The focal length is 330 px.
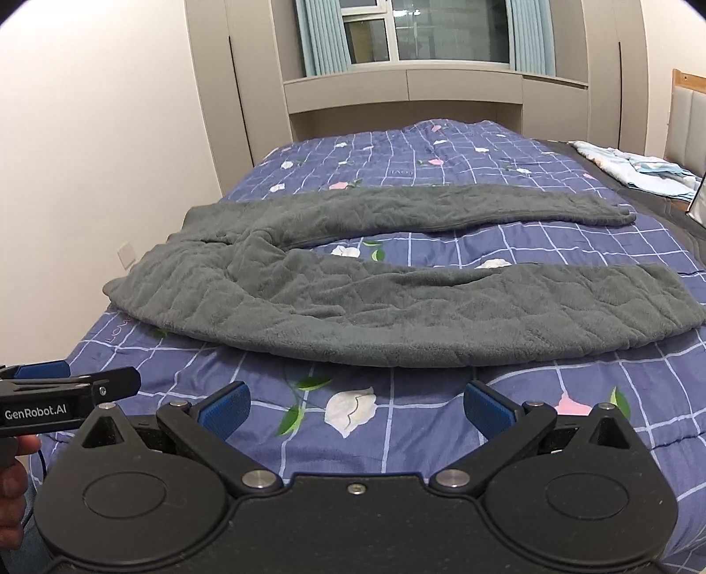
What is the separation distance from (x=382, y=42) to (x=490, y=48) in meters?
0.85

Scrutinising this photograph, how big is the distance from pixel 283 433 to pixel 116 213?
1.35 meters

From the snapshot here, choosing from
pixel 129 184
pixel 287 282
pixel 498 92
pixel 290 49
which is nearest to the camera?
pixel 287 282

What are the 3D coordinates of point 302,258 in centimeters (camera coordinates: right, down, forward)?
(-6.6, -5.5, 38.6)

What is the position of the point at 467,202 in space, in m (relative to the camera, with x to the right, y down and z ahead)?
(0.172, -0.160, 0.483)

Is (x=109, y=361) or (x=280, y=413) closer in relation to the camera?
(x=280, y=413)

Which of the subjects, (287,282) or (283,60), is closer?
(287,282)

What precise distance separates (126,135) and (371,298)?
146.3cm

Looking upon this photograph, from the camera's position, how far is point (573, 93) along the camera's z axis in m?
1.32

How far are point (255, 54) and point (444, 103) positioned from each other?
3.665 ft

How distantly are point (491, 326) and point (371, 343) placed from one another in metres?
0.10

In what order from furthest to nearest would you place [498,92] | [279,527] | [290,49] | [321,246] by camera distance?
[290,49] > [498,92] > [321,246] > [279,527]

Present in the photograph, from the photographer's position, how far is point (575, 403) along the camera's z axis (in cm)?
18.9

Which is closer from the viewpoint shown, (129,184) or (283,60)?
(129,184)

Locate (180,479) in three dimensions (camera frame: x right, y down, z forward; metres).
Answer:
(-0.034, 0.034, 0.050)

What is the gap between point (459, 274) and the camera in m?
0.33

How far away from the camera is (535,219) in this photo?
42.1cm

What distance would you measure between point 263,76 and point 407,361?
1.90 meters

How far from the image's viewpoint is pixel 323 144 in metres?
1.14

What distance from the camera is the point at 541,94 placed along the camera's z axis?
137.7cm

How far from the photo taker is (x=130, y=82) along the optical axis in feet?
3.20

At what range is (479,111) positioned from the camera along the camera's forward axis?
161.4 centimetres

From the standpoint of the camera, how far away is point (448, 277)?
0.33m
